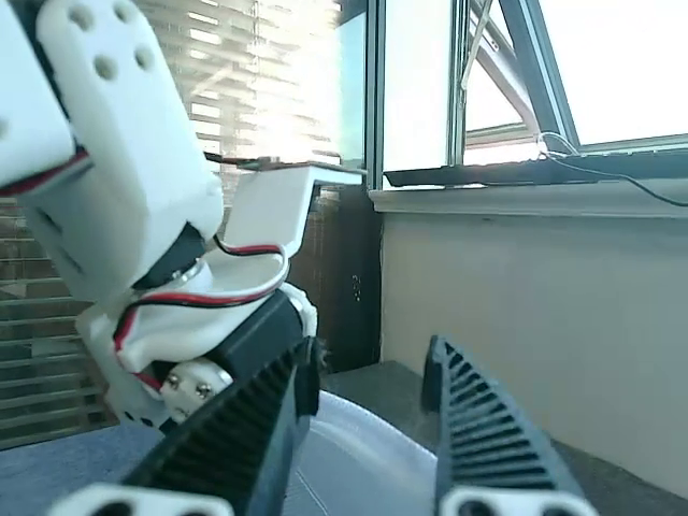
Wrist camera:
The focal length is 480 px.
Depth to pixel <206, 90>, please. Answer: It's roughly 591 mm from the lens.
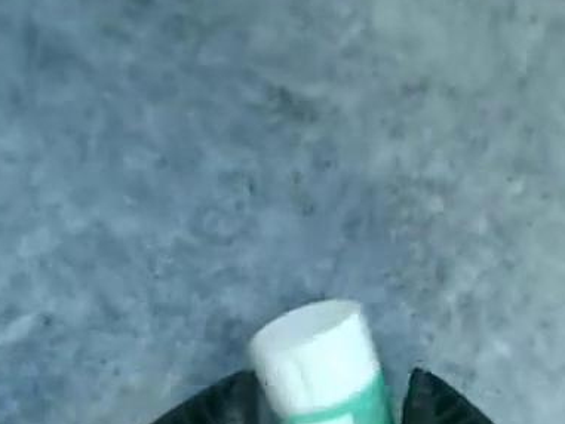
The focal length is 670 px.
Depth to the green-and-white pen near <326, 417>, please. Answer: It's roughly 107 mm from the lens.
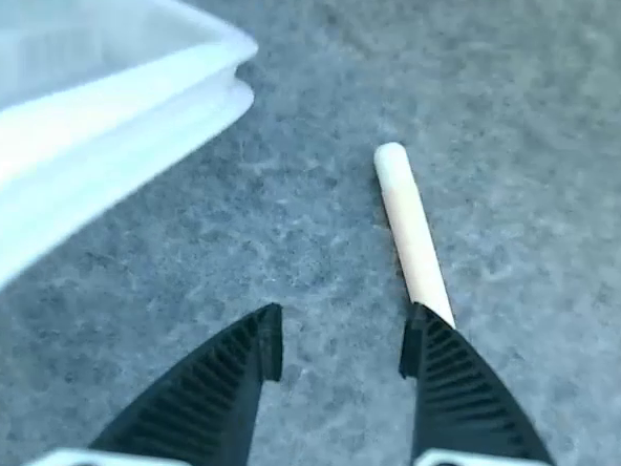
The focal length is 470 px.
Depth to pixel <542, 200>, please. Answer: It's roughly 167 mm from the lens.
